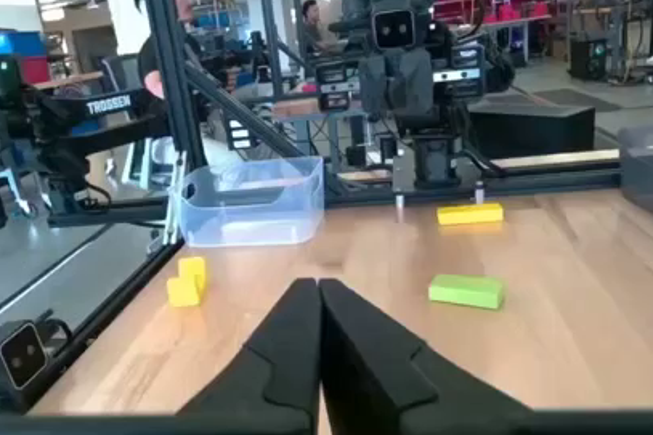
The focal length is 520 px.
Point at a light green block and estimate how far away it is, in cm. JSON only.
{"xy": [475, 291], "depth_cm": 46.1}
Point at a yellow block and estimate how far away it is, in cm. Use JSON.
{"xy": [475, 214], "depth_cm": 64.8}
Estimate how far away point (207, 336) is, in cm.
48.0
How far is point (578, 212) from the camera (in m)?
0.625
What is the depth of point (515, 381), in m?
0.360
